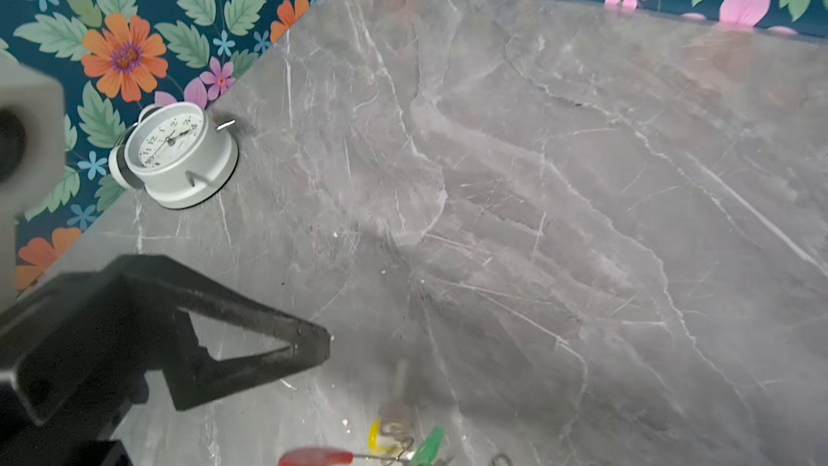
the alarm clock physical width: 4.8 in
closer one (the small yellow tag, the alarm clock): the small yellow tag
